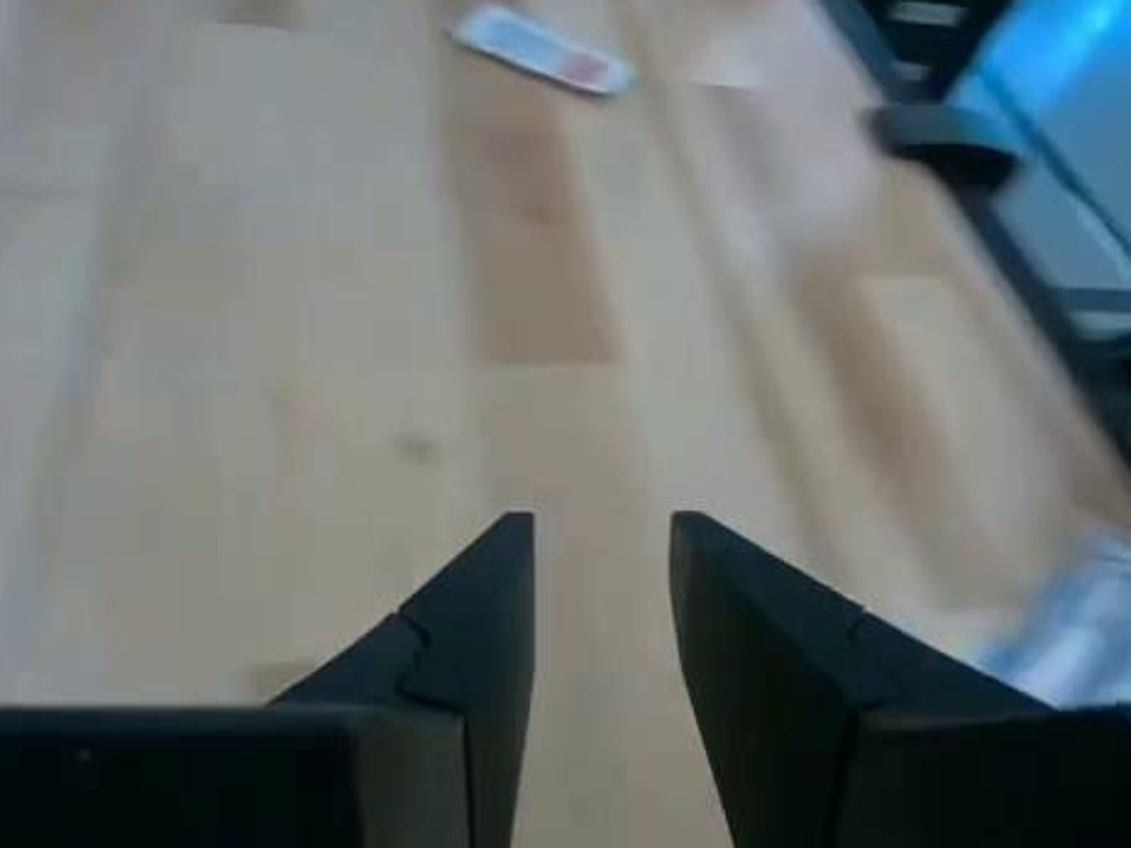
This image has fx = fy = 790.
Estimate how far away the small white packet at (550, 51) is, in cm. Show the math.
Physical size ≈ 6.9 cm
Opposite edges: (465, 19), (629, 82)
Size in pixels = sqrt((629 - 465)^2 + (82 - 19)^2) = 176 px
Depth = focal length * physical size / size in pixels = 790 * 6.9 / 176 = 31.0 cm
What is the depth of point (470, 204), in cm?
24.6
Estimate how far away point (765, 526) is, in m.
0.20
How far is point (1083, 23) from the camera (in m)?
2.37
